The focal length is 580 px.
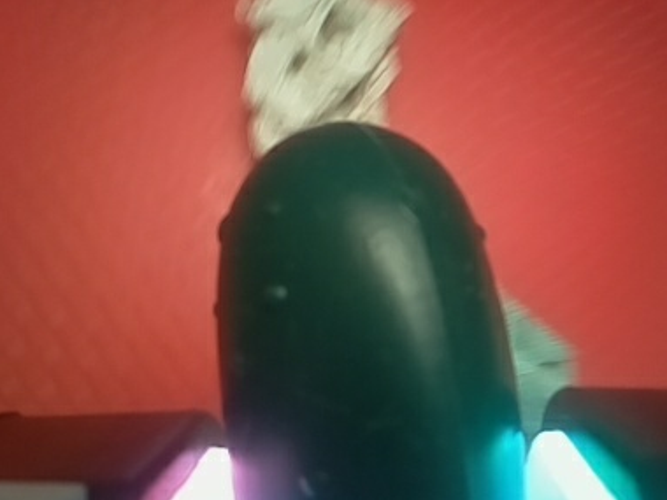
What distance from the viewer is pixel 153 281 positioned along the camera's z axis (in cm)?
18.2

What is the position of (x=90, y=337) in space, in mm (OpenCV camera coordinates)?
(-74, 27, 178)

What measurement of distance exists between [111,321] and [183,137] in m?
0.062

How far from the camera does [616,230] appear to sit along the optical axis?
0.657ft

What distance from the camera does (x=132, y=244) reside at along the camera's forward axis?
0.182 meters

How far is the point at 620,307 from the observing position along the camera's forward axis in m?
0.197

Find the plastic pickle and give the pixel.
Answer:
[364, 400]

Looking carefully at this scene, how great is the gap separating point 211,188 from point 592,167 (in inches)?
5.24

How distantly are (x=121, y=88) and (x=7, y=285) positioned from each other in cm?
7.1

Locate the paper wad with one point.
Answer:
[322,57]

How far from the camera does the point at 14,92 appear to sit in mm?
183

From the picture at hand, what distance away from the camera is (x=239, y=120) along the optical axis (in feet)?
0.622

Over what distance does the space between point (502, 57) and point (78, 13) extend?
0.478 feet

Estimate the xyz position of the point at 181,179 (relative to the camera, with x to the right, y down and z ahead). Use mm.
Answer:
(-48, -22, 186)

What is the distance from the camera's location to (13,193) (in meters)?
0.180

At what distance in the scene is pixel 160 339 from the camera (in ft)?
0.590
